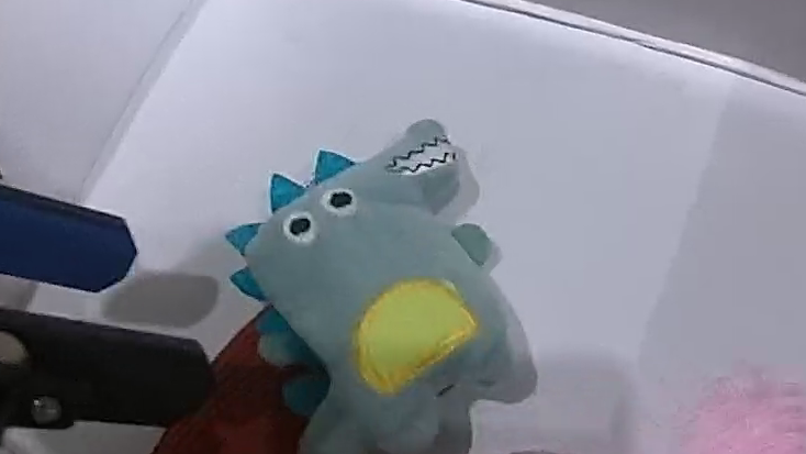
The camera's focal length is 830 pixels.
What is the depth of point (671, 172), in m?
0.227
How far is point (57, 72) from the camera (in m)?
0.232
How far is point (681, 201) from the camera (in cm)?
22.4
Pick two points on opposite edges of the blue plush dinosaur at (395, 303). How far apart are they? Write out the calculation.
Real span ~ 6.1 cm
Endpoints: (261, 351), (486, 271)
Span in the image = sqrt((486 - 261)**2 + (351 - 271)**2) = 239 px
